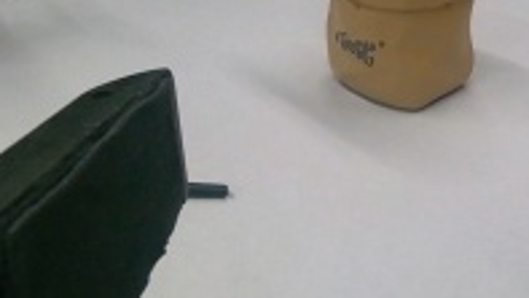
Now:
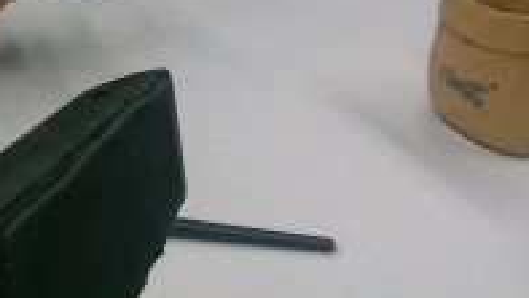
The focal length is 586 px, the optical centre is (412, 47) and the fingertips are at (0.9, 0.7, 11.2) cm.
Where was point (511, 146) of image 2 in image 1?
[403, 101]
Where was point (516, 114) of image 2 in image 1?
[404, 68]
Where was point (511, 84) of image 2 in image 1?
[396, 40]
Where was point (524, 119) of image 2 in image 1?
[412, 74]
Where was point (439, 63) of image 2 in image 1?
[334, 29]
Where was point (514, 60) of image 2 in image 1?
[397, 16]
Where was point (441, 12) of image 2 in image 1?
out of view
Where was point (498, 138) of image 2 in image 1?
[390, 94]
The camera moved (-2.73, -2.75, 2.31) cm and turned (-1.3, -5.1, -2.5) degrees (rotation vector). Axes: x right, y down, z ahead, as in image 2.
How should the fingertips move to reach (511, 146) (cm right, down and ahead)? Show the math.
Match in image 1: (403, 101)
Lens distortion: small
Corrected for the turn = (403, 101) rotated by (1.3, 5.1, 2.5) degrees = (453, 88)
Shift in x = 453 - 511 = -58 px
Pixels from centre = 453 - 412 = 41 px
Depth = (focal length · move right - pixels from centre · move ahead) / shift = (586 · (-2.73) - 41 · 2.31) / (-58) = (-1599.78 - 94.71) / (-58) = -1694.49 / (-58) = 29.2 cm
Right of the camera = (x - centre x) · depth / focal length = (511 - 412) · 29.2 / 586 = 4.9 cm
Down from the camera = (y - centre y) · depth / focal length = (146 - 47) · 29.2 / 586 = 4.9 cm
Offset = (right, down, depth) - fingertips = (4.9, 4.9, 29.2) - (0.9, 0.7, 11.2) = (4.0, 4.2, 18.0) cm
Would the fingertips close on that exact spot? no
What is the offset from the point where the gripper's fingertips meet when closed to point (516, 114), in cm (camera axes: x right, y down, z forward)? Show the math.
Match in image 1: (404, 68)
Lens distortion: small
Corrected for the turn = (404, 68) rotated by (1.3, 5.1, 2.5) degrees = (456, 56)
Shift in x = 456 - 516 = -60 px
Pixels from centre = 456 - 412 = 44 px
Depth = (focal length · move right - pixels from centre · move ahead) / shift = (586 · (-2.73) - 44 · 2.31) / (-60) = (-1599.78 - 101.64) / (-60) = -1701.42 / (-60) = 28.4 cm
Right of the camera = (x - centre x) · depth / focal length = (516 - 412) · 28.4 / 586 = 5.0 cm
Down from the camera = (y - centre y) · depth / focal length = (114 - 47) · 28.4 / 586 = 3.2 cm
Offset = (right, down, depth) - fingertips = (5.0, 3.2, 28.4) - (0.9, 0.7, 11.2) = (4.1, 2.5, 17.2) cm
Would the fingertips close on that exact spot? no
